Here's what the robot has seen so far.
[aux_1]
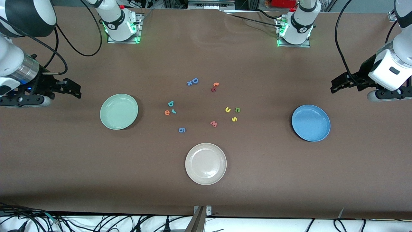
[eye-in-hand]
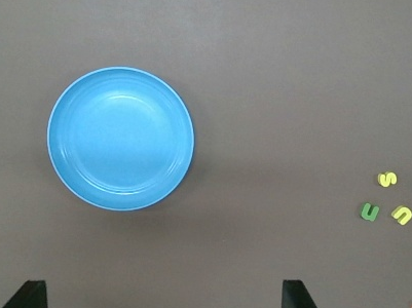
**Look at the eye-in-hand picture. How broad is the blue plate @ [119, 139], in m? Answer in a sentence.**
The real-world width of the blue plate @ [119, 139] is close to 0.198 m.

